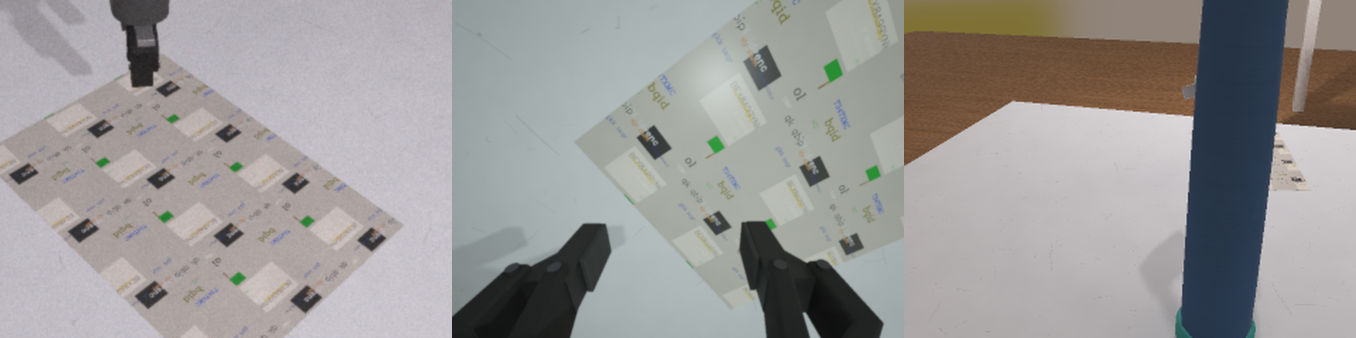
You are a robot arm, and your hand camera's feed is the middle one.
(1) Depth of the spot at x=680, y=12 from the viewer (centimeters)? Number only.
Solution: 12.4
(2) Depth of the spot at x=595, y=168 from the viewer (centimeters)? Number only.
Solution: 16.6
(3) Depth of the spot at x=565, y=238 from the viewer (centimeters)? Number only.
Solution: 19.5
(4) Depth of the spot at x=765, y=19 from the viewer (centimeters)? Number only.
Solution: 12.2
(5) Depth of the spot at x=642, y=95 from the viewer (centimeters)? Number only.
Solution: 14.3
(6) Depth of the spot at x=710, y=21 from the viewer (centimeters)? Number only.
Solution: 12.5
